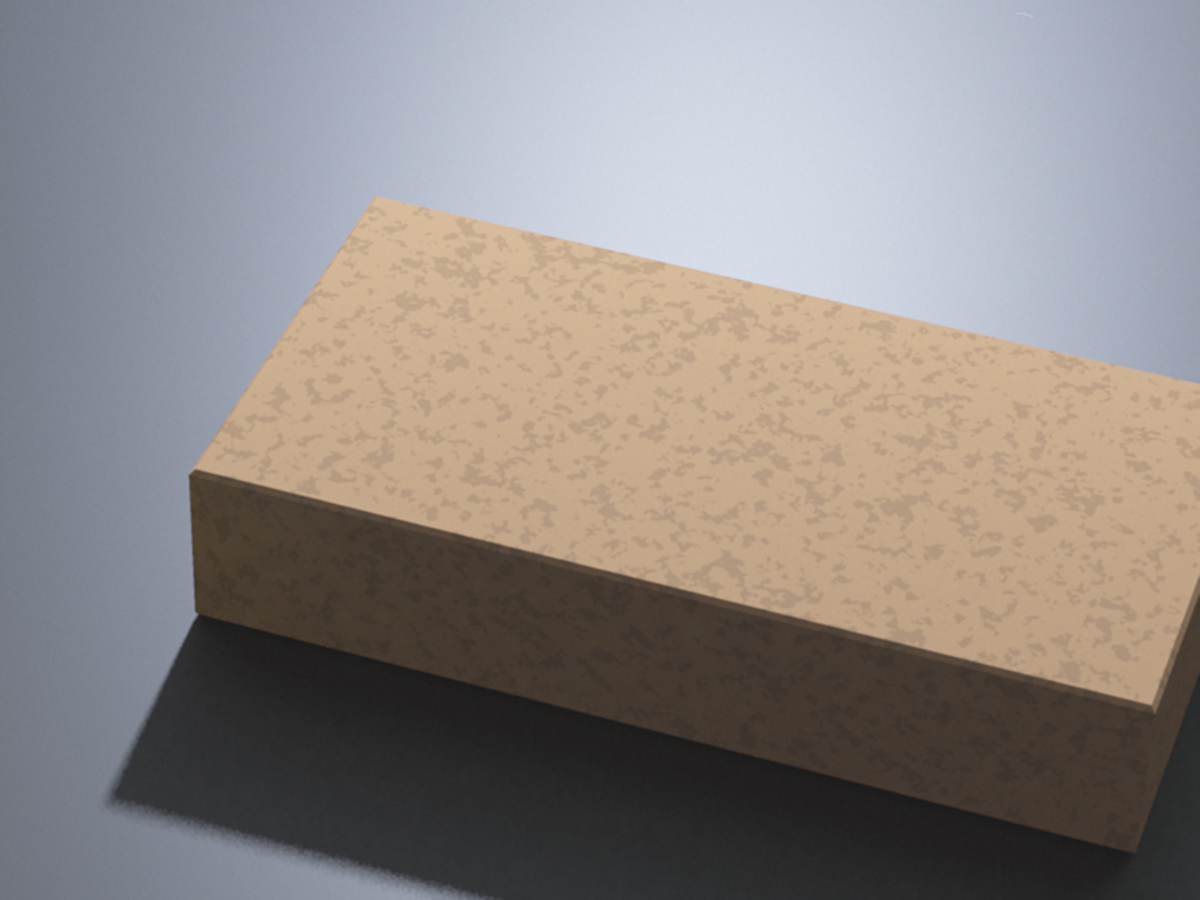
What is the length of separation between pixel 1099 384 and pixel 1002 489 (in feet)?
0.100

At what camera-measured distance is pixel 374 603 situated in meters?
0.640

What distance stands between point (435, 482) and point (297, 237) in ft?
0.350

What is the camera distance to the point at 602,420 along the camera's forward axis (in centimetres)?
64.8

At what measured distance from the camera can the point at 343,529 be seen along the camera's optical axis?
633 mm

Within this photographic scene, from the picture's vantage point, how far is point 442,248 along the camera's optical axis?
0.680m

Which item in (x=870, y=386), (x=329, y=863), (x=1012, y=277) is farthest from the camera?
(x=1012, y=277)

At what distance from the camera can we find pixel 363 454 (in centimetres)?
64.0

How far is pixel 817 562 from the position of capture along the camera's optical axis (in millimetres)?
623

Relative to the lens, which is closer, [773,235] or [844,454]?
[844,454]

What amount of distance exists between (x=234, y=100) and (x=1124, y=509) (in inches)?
7.99

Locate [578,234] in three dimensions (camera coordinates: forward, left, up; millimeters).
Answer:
(733, 4, 37)

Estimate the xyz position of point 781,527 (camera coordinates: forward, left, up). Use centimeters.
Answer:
(62.9, -2.7, -1.1)

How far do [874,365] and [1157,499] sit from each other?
0.167 ft

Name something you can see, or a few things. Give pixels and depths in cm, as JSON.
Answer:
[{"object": "box", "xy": [723, 517], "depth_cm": 63.1}]

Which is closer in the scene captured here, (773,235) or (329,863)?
(329,863)

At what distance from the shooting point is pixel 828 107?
0.764 m

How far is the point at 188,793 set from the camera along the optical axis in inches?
24.59
